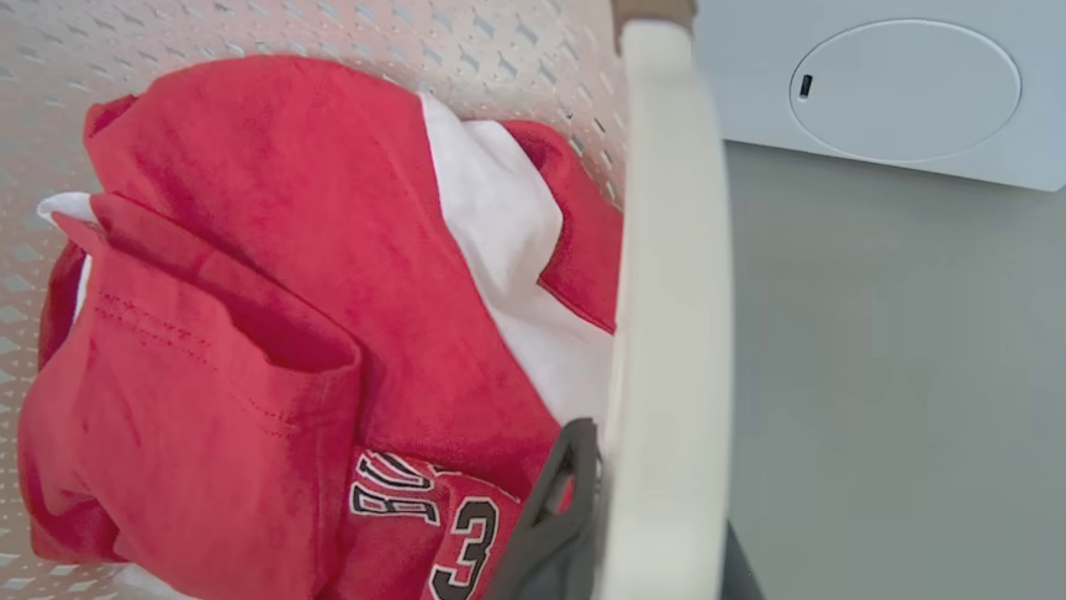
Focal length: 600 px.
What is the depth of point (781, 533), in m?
0.354
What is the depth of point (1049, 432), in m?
0.341
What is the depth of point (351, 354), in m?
0.164
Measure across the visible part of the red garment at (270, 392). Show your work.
True size ≈ 15.9 cm
Endpoints: (183, 591), (403, 91)
Size in the image = √((403 − 183)² + (591 − 91)²) = 546 px
